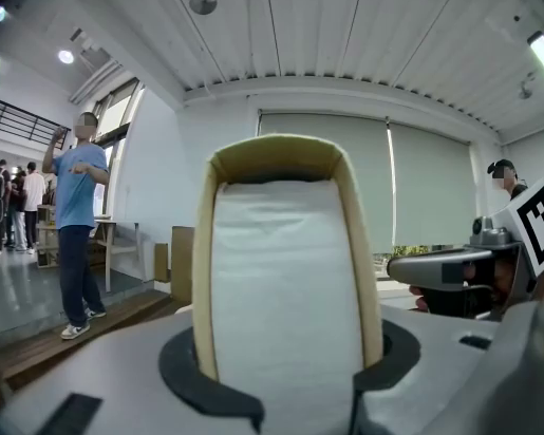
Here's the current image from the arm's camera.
**Give me the depth of the point at x=233, y=111. I need it in centimetres. Roughly is fine. Say it as you would aloud.**
One hundred eighty-seven centimetres.

**How far from the camera would you say the point at x=325, y=118 is in centimetres? Roughly is fine. Say it as you would aloud.**
One hundred eighty-six centimetres.

**So how far away from us is the point at x=379, y=103 in this picture in centimetres? Roughly is fine. Say it as you would aloud.**
One hundred fifty-six centimetres.

**What is the distance between the camera and the point at x=295, y=96 in centimetres? Roughly is fine. Say it as you would aloud.**
One hundred seventy-five centimetres.

**How far does the point at x=185, y=184 sit from the point at x=204, y=139 in centimetres? Roughly is fine. Say it as you would aloud.**
Sixty-two centimetres.

**Could you estimate how far the point at x=204, y=139 is from the camera in centimetres? Roughly is fine. Say it as you would aloud.**
One hundred ninety-one centimetres.

**Tell me the distance from the viewpoint to the point at x=185, y=184. I need it in centimetres. Roughly is fine. Say it as you would aloud.**
One hundred ninety-one centimetres.

